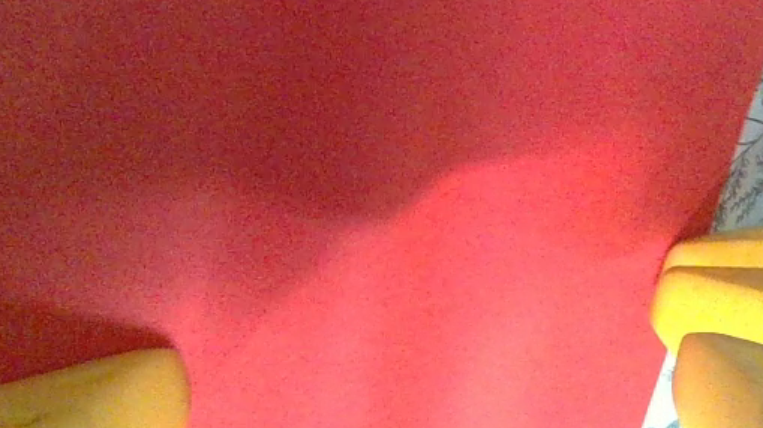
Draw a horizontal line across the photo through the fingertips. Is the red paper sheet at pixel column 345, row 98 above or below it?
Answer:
Above.
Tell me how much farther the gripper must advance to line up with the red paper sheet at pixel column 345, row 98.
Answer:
19 millimeters.
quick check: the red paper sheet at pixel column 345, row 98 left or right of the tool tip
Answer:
Left.
